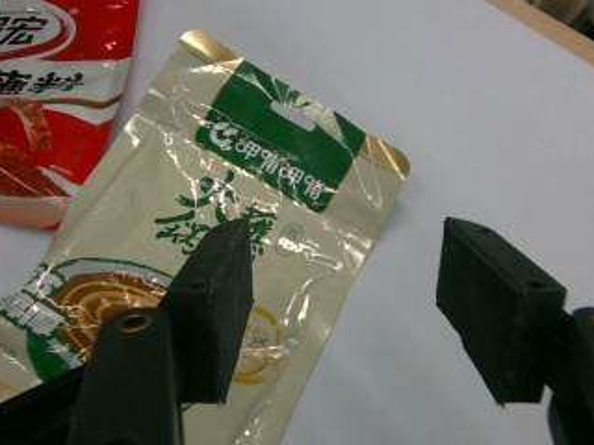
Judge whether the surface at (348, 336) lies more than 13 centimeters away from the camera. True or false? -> True.
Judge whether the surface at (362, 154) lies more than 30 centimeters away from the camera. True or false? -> False.
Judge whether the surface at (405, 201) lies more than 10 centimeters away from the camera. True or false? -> True.
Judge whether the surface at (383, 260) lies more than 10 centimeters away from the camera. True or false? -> True.
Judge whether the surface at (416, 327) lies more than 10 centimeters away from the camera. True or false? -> True.
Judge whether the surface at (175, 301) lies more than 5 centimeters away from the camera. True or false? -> True.
